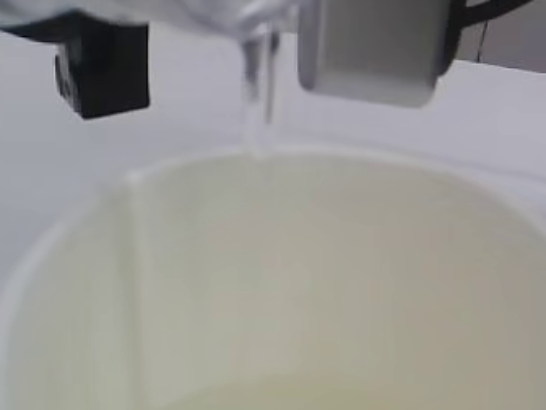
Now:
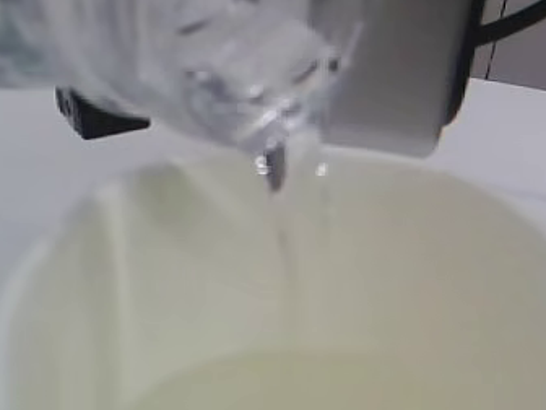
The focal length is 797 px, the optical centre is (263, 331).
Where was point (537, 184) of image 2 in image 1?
[529, 166]
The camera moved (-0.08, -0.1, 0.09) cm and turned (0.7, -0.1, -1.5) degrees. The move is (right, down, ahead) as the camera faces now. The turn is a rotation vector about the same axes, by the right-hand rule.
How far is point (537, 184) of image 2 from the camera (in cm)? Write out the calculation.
In image 1: (529, 166)
Lens distortion: small
Corrected for the turn = (529, 166) rotated by (-0.7, 0.1, 1.5) degrees = (534, 183)
Parallax in x = 534 - 537 = -3 px, too small to triangulate
Estimated depth ≈ 38.3 cm
